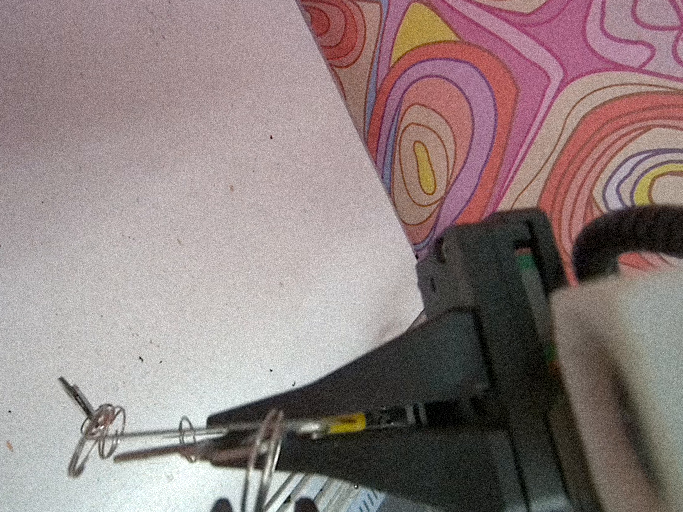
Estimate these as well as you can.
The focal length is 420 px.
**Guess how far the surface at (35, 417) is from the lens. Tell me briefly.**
Close to 31.0 cm.

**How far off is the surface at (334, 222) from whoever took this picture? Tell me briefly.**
The surface at (334, 222) sits about 66.6 cm away.

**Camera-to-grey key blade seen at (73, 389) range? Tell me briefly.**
33.0 cm, roughly.

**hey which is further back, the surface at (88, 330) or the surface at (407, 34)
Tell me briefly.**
Looks like the surface at (407, 34).

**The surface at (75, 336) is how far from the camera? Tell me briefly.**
Around 35.0 cm.

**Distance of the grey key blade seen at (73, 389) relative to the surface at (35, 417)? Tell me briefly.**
Around 3.6 cm, point to point.

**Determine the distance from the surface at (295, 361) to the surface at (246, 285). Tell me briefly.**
That's roughly 11.5 cm.

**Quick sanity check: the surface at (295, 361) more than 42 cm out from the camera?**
Yes

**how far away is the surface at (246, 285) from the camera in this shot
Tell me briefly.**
The depth is 51.3 cm.

